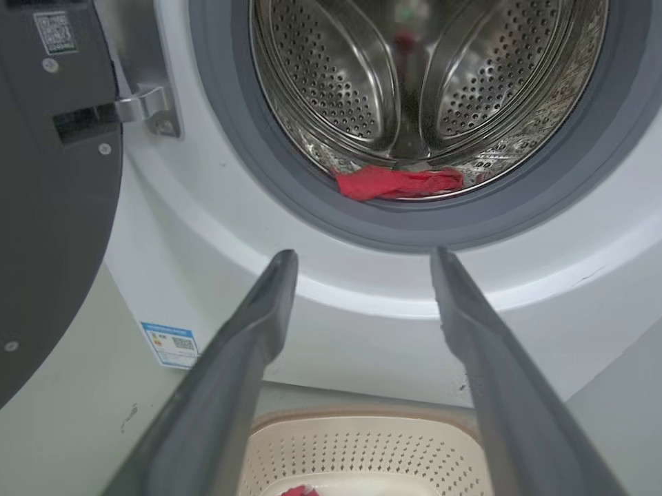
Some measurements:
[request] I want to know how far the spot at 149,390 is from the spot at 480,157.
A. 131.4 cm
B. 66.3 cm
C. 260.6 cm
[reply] B
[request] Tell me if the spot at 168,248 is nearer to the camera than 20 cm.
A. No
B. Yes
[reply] A
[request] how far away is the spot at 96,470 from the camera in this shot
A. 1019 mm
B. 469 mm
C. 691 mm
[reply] B
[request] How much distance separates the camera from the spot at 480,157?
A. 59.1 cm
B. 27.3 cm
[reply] A
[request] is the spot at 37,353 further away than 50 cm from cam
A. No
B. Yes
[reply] A
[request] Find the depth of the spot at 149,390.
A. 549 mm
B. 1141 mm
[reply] A
